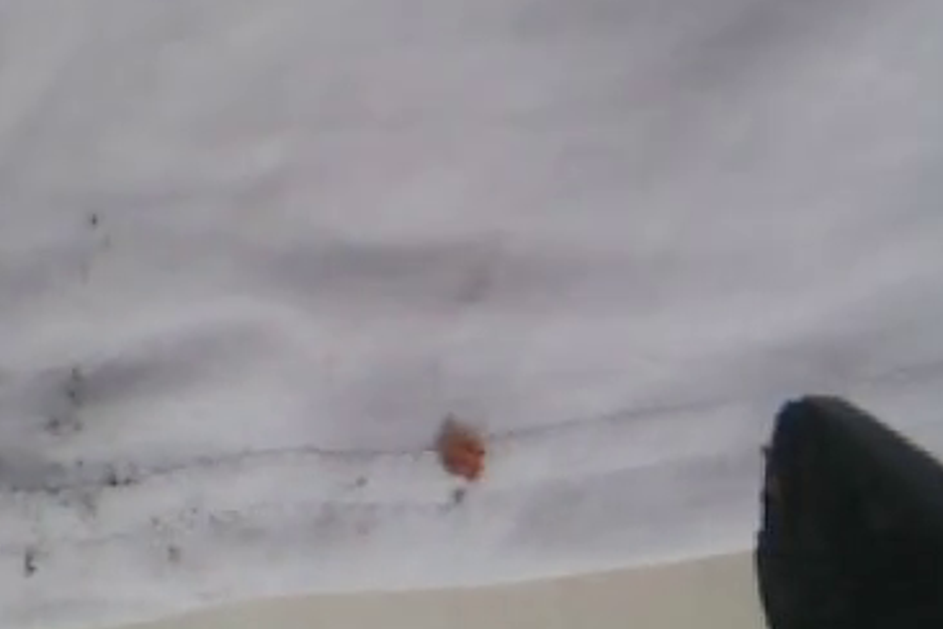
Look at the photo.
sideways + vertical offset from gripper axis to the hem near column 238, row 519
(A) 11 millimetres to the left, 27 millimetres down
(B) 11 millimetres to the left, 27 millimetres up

A

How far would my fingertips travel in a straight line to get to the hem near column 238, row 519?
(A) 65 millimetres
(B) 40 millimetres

B

